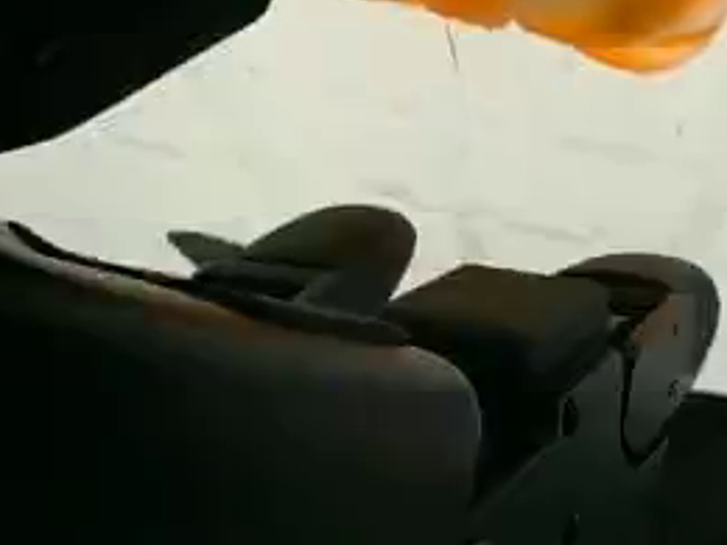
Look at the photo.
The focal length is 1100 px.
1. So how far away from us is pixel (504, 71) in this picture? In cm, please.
Close to 29.9 cm.
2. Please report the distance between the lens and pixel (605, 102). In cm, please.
The camera is 29.7 cm from pixel (605, 102).
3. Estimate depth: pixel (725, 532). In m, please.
0.856 m or so.
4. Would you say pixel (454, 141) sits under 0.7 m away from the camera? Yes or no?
Yes.
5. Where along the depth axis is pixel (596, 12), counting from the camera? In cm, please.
Its depth is about 17.9 cm.
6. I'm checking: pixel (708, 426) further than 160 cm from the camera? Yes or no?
No.
